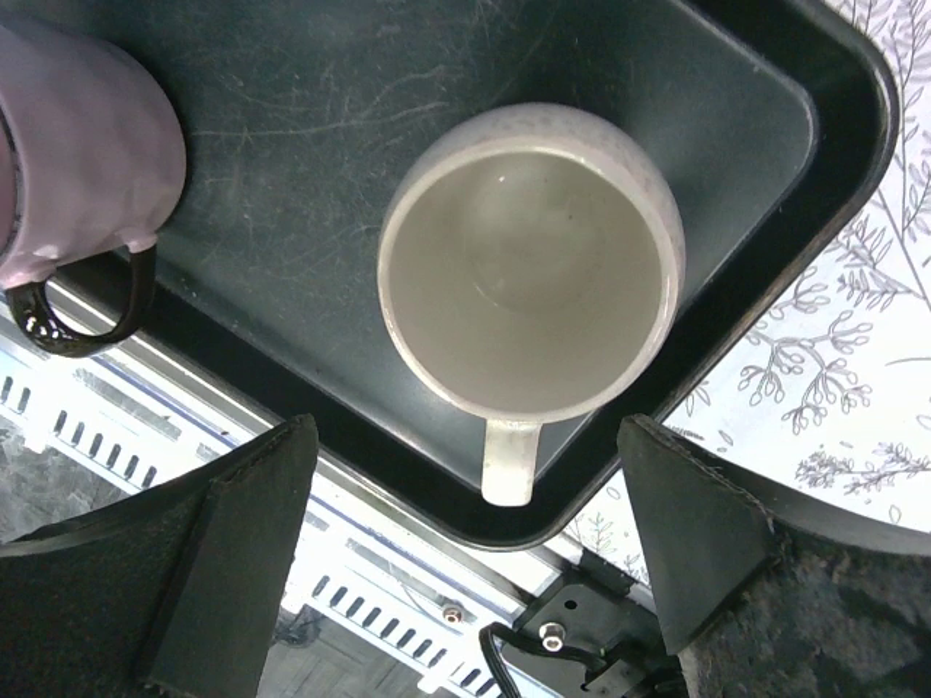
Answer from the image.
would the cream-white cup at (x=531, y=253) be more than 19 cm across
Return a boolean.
false
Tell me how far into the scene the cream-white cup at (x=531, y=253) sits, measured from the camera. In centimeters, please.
~22.5 cm
